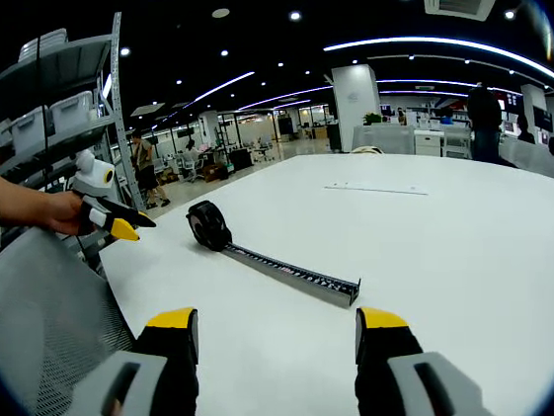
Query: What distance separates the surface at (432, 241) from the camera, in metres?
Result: 0.266 m
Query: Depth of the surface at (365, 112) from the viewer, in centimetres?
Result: 454.3 cm
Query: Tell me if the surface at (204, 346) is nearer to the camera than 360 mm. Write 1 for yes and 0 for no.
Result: 1
